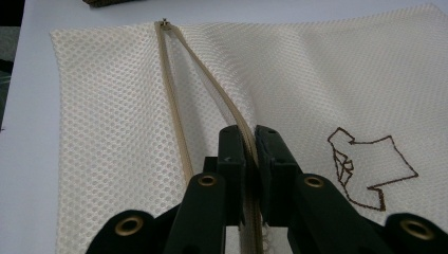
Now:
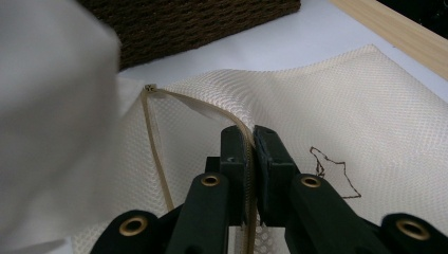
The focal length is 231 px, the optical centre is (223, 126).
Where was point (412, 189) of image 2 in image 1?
out of view
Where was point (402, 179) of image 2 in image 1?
out of view
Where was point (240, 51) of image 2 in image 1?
out of view
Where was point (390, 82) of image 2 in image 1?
out of view
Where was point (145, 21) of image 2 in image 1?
out of view
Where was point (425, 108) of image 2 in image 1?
out of view
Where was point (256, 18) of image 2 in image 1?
out of view
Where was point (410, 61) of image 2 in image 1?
out of view
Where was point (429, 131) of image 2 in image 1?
out of view
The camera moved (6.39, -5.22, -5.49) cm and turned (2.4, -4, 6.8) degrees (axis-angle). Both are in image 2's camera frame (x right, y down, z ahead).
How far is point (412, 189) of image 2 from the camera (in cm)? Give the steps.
In image 1: out of view, so can't triangulate
Depth by eye: about 19.8 cm
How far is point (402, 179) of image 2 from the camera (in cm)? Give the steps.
In image 1: out of view, so can't triangulate
Depth by eye: about 20.5 cm
